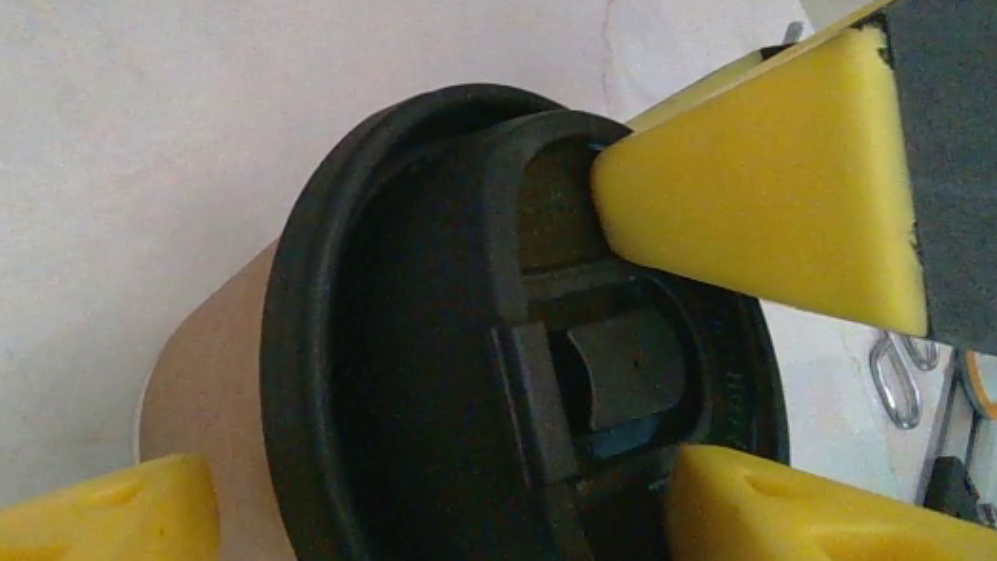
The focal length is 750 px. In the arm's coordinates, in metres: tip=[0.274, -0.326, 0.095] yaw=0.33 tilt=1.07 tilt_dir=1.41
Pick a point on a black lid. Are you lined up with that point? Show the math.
Black lid: pixel (486, 385)
Spot straight below the gripper: (437, 492)
Gap right in the picture ≈ -0.012 m (measured parallel to the ground, though from here the point appears right of the landing spot)
Gap up in the picture ≈ 0.008 m
Picture right, in the arm's axes = (cos(yaw), sin(yaw)) = (cos(0.33), sin(0.33)) = (0.946, 0.324)
Picture up, in the arm's axes = (-sin(yaw), cos(yaw)) = (-0.324, 0.946)
Move = gap right · picture right + gap up · picture up = -0.012 · (0.946, 0.324) + 0.008 · (-0.324, 0.946) = (-0.014, 0.004) m
Target = tip + move = (0.274, -0.326) + (-0.014, 0.004) = (0.260, -0.322) m
Length of the move = √((-0.014)² + 0.004²) = 0.015 m
Lined up (within 0.02 m)? 0.015 < 0.02, so yes
